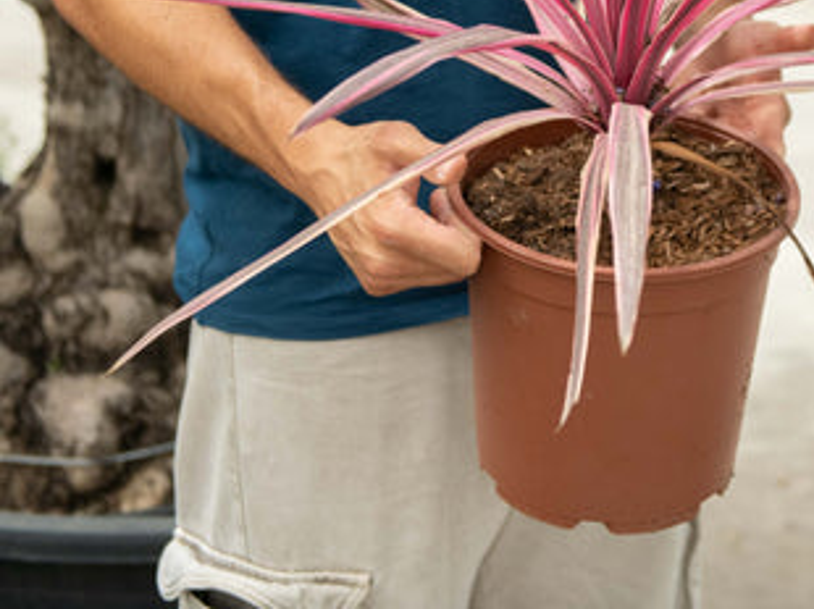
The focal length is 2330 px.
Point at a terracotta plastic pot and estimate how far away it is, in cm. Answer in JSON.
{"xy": [631, 397], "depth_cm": 150.0}
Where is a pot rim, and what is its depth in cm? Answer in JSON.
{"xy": [652, 271], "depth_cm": 144.6}
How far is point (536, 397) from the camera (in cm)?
153.2
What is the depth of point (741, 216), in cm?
153.1
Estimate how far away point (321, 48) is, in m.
1.75
